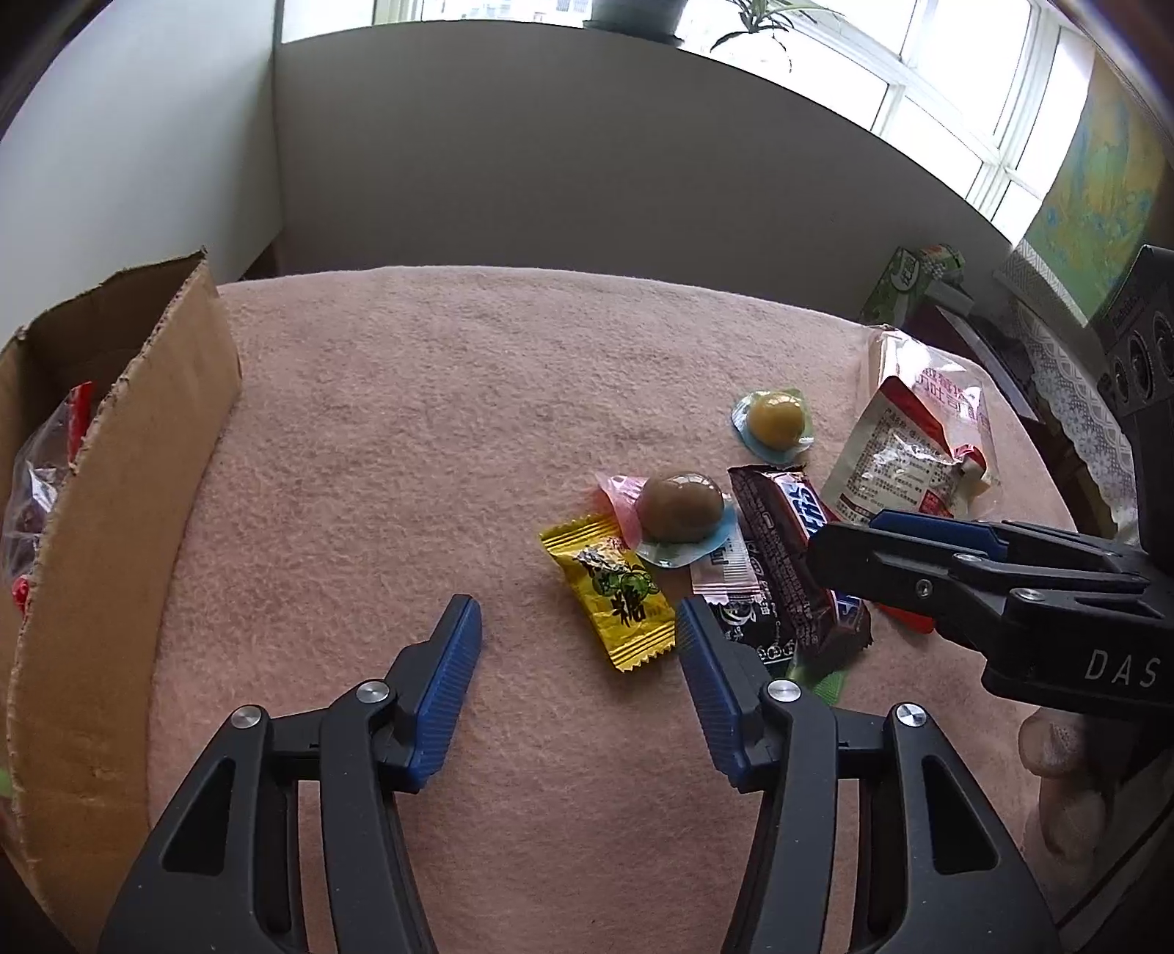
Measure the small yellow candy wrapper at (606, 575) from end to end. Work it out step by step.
True size: about 4.6 cm
Edge pixels: (575, 522), (654, 656)
Size in pixels = sqrt((654 - 575)^2 + (656 - 522)^2) = 156 px
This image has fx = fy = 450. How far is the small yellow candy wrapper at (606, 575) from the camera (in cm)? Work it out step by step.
Distance from the camera = focal length * true size / size in pixels = 450 * 4.6 / 156 = 13.3 cm
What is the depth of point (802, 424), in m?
0.179
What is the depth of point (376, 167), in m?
0.478
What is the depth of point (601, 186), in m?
0.562
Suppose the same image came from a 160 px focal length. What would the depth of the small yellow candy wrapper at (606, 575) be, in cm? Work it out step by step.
Distance from the camera = focal length * true size / size in pixels = 160 * 4.6 / 156 = 4.7 cm
